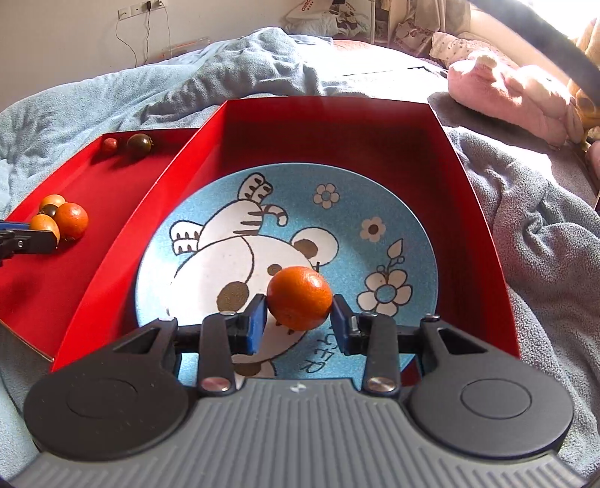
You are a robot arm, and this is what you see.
Prompt: Does the small round reddish-orange fruit at x=299, y=294 surpass 4.9cm in width?
Response: No.

Prompt: Please compare the small round reddish-orange fruit at x=299, y=294 and the cartoon plate at x=255, y=222 and say which is nearer to the camera.
Response: small round reddish-orange fruit

Prompt: Please identify which of the shallow red cardboard tray at x=67, y=302 and the dark fruit at x=140, y=143 is nearest the camera.
Response: shallow red cardboard tray

